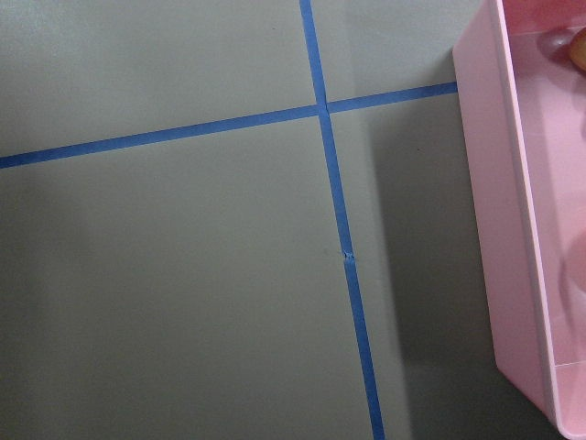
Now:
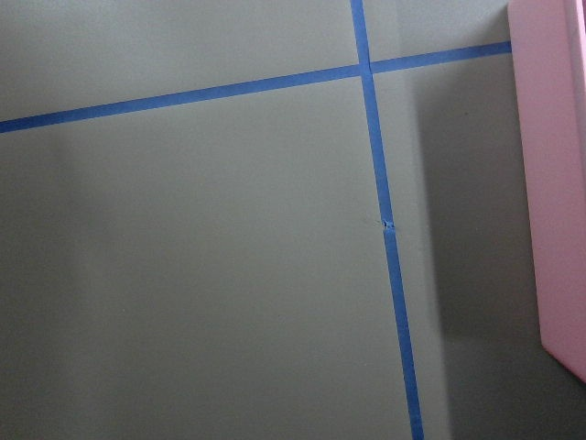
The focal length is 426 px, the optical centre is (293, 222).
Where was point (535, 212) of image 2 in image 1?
[484, 241]
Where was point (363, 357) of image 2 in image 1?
[328, 384]
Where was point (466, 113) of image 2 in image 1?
[418, 149]
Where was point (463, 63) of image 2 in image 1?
[414, 103]
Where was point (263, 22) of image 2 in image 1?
[224, 65]
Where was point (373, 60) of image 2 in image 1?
[329, 100]
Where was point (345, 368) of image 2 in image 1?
[311, 397]
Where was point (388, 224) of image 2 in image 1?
[348, 255]
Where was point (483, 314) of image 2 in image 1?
[441, 340]
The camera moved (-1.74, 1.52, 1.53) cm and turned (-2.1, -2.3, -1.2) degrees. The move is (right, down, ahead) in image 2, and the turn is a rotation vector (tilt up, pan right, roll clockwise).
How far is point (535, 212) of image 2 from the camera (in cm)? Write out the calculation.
Same point in image 1: (484, 241)
Lens distortion: small
Corrected for the turn = (484, 241) rotated by (2.1, 2.3, 1.2) degrees = (504, 230)
Disparity in x = 504 - 535 = -31 px
Pixels from centre = 504 - 293 = 211 px
Depth = (focal length * move right - pixels from centre * move ahead) / disparity = (426 * (-1.74) - 211 * 1.53) / (-31) = (-741.24 - 322.83) / (-31) = -1064.07 / (-31) = 34.3 cm
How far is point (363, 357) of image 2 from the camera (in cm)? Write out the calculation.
Same point in image 1: (328, 384)
Lens distortion: small
Corrected for the turn = (328, 384) rotated by (2.1, 2.3, 1.2) degrees = (341, 368)
Disparity in x = 341 - 363 = -22 px
Pixels from centre = 341 - 293 = 48 px
Depth = (focal length * move right - pixels from centre * move ahead) / disparity = (426 * (-1.74) - 48 * 1.53) / (-22) = (-741.24 - 73.44) / (-22) = -814.68 / (-22) = 37.0 cm
